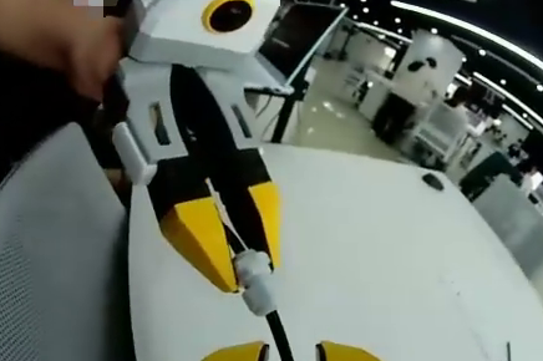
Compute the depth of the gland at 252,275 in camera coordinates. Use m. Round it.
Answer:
About 0.12 m
